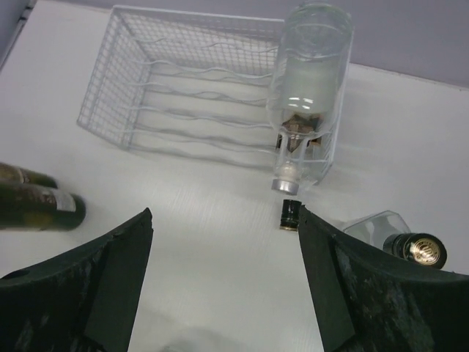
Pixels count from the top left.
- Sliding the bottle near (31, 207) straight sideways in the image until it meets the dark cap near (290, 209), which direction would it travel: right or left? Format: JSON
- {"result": "right"}
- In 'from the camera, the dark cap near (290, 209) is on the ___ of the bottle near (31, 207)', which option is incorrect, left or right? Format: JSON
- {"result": "left"}
